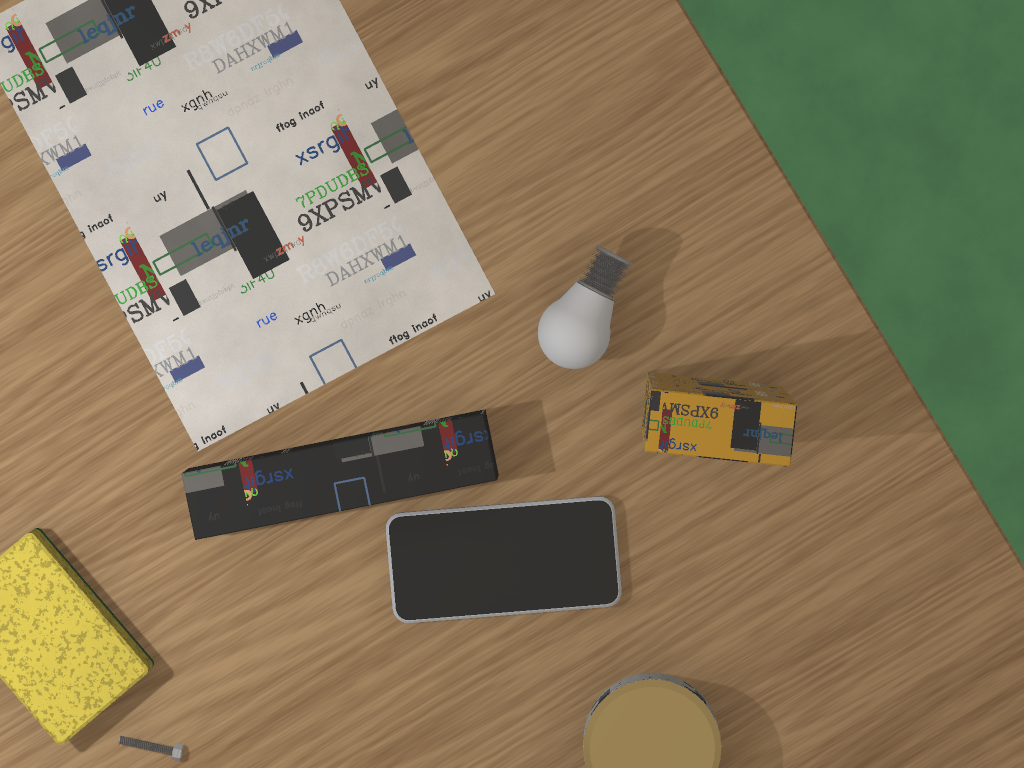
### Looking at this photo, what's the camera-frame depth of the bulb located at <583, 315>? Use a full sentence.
By my estimate, the bulb located at <583, 315> is 2.08 m from the camera.

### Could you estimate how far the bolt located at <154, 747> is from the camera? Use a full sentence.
The bolt located at <154, 747> is at a depth of 2.14 m.

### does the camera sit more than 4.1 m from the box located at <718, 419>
nope

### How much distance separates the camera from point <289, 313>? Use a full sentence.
The picture puts point <289, 313> at a depth of 2.12 m.

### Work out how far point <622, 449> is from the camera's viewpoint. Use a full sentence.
Point <622, 449> lies at roughly 2.13 m from the camera.

